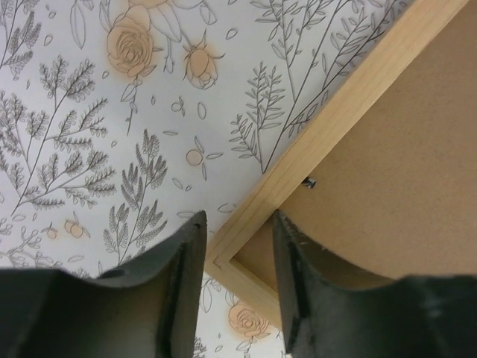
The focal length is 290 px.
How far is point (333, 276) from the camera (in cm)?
6.8
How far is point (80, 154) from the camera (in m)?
0.173
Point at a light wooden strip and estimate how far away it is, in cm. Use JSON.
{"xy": [426, 16], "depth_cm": 11.1}
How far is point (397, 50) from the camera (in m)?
0.117
